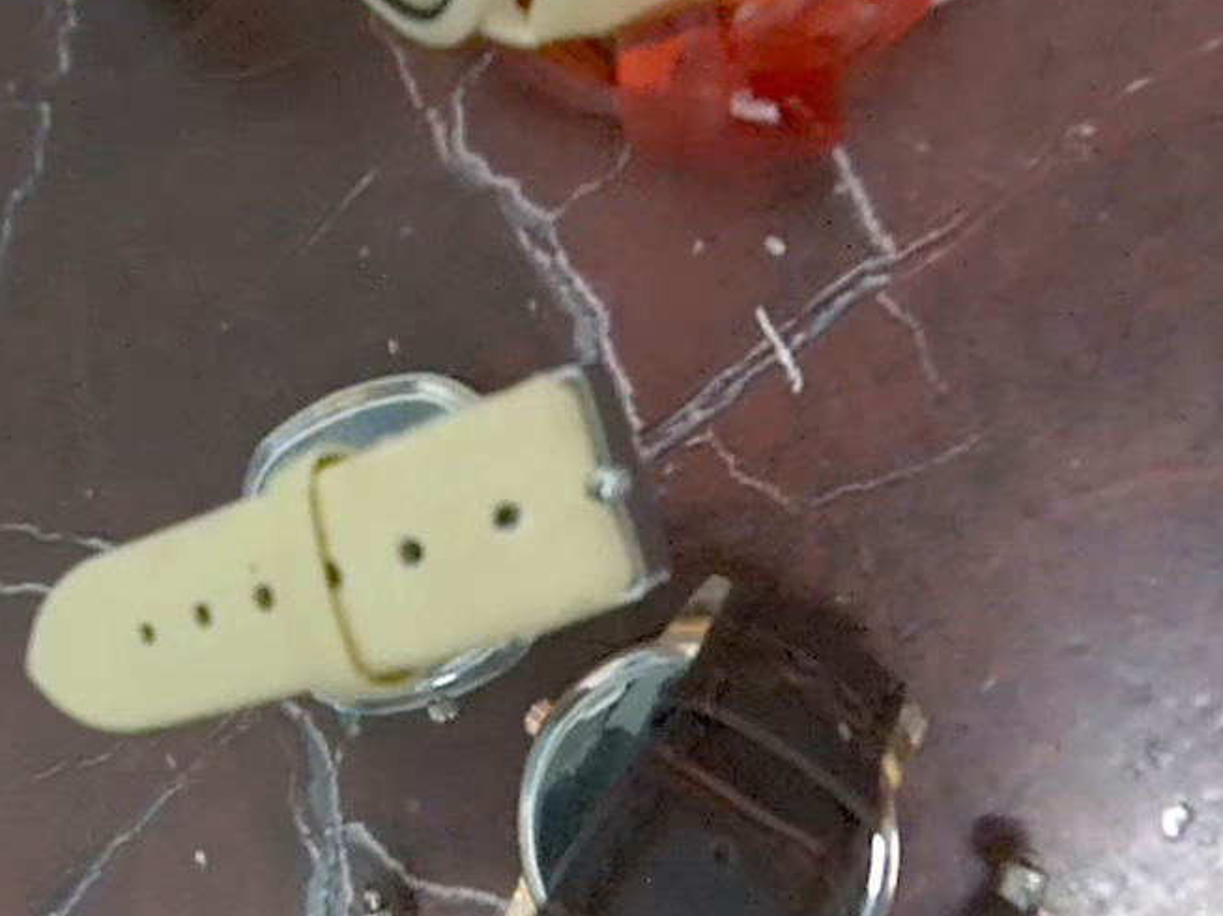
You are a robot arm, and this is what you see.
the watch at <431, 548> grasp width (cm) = 1.7
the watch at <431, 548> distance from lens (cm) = 8.3
